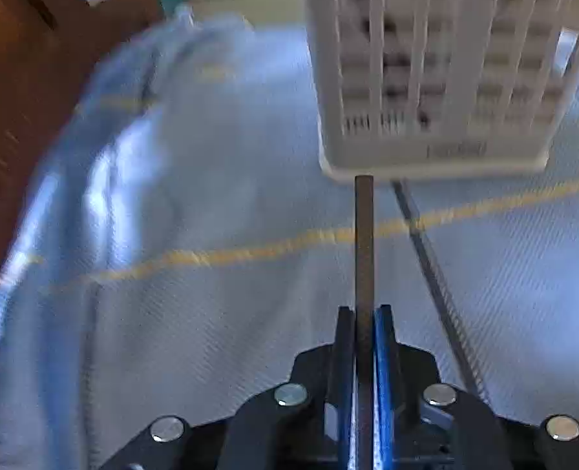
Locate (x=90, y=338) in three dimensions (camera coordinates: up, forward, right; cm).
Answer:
(-4.9, 16.8, -9.7)

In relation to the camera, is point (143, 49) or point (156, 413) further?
point (143, 49)

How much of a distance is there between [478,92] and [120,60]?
0.764 feet

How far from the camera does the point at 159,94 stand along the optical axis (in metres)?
0.270

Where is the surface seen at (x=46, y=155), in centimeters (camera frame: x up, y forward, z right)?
(3.5, 16.2, -11.8)

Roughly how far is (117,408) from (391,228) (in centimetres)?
15.5

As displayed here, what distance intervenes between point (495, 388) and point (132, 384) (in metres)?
0.154

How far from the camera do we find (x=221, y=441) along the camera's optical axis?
7.4 cm

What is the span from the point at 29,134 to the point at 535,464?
0.696 ft

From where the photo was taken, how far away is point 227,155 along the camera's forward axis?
228 millimetres

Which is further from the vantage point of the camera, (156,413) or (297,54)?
(297,54)

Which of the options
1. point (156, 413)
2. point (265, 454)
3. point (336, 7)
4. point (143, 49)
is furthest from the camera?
point (143, 49)

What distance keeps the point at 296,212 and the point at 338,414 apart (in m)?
0.135

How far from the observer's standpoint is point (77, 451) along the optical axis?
13.8cm

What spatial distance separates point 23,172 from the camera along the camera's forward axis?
0.148 m

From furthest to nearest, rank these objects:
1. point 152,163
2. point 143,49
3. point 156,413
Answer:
point 143,49 → point 152,163 → point 156,413

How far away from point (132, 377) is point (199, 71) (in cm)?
21.8

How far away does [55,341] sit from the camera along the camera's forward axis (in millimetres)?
168

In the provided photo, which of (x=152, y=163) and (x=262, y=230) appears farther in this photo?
(x=152, y=163)

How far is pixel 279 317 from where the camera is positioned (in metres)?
0.171

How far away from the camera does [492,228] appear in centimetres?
18.1

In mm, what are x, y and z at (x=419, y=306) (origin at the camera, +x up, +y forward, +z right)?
(-32, 165, 56)

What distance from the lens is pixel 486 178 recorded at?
0.198 metres
